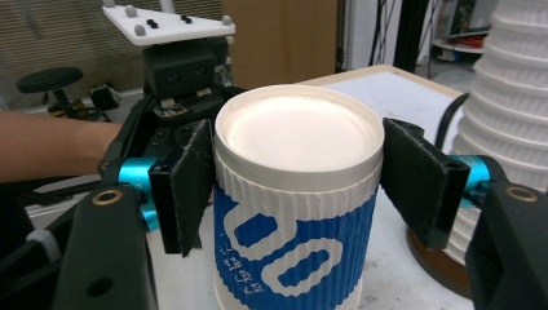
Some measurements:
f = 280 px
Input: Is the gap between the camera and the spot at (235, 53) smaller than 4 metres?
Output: yes
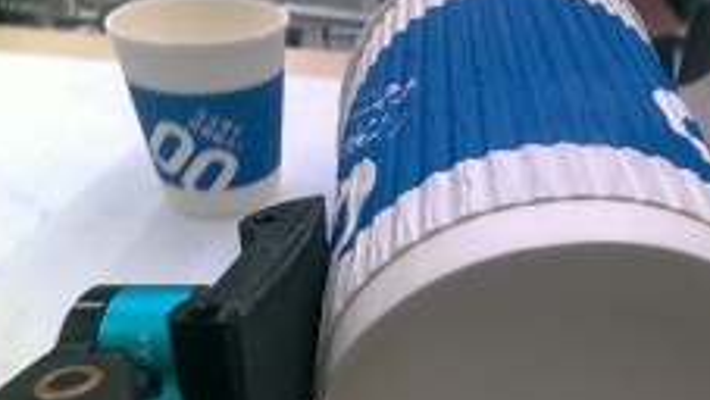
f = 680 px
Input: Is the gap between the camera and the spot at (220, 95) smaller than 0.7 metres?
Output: yes
